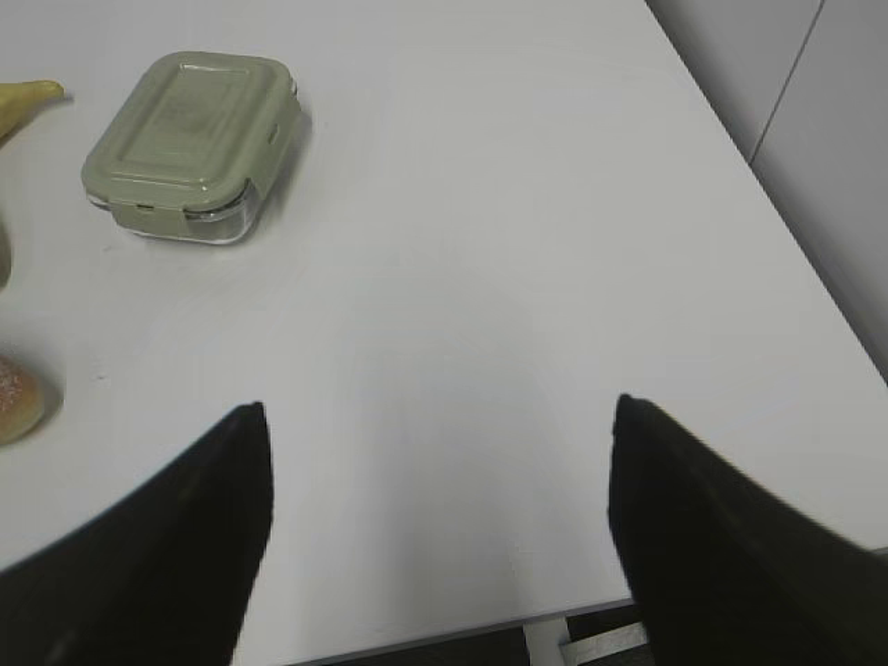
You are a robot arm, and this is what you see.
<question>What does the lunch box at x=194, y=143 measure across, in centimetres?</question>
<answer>About 10.8 centimetres.</answer>
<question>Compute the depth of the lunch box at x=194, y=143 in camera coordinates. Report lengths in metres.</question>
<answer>About 0.408 metres.</answer>
